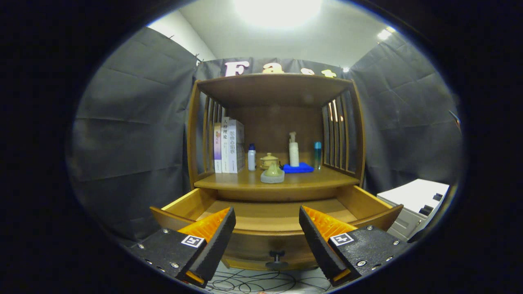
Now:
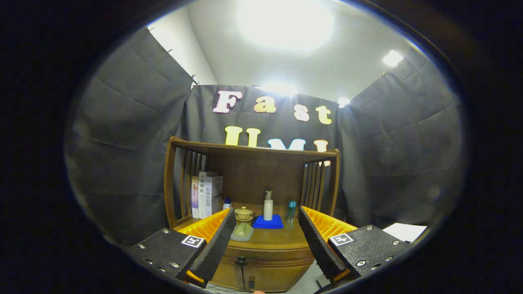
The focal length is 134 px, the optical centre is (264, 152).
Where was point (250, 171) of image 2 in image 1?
[271, 118]
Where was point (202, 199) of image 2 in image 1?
[225, 146]
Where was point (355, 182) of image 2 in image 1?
[370, 138]
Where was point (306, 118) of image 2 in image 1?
hidden
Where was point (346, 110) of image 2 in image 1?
[350, 73]
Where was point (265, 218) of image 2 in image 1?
[292, 163]
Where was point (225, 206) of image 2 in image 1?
[250, 152]
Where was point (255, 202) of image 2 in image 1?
[279, 150]
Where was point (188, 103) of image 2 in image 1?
[197, 77]
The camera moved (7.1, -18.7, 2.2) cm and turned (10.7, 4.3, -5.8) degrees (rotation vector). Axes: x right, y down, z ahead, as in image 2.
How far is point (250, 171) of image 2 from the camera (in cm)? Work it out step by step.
Same point in image 1: (271, 118)
Lens distortion: too large to triangulate
Depth by eye ≈ 70.1 cm
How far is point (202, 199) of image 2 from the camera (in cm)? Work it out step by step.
Same point in image 1: (225, 146)
Lens distortion: too large to triangulate
Depth by eye ≈ 50.6 cm
